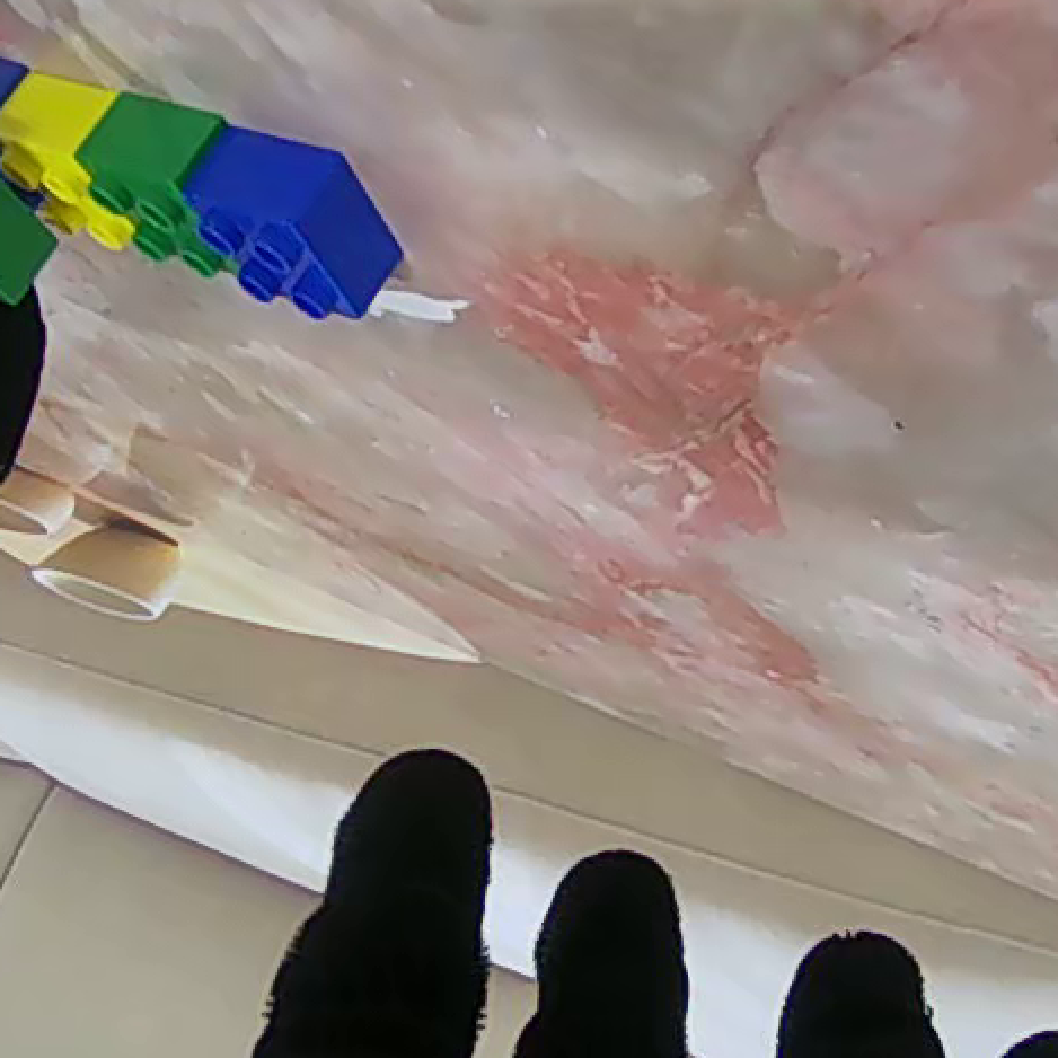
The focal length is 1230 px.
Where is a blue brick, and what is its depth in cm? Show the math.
Pixel: (283, 206)
Endpoints: (202, 162), (382, 283)
Size in pixels = √((382 − 202)² + (283 − 162)²) = 217 px
True size ≈ 4.3 cm
Depth = focal length × true size / size in pixels = 1230 × 4.3 / 217 = 24.4 cm
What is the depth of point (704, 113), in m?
0.179
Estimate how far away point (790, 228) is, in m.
0.193
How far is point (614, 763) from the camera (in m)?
0.588
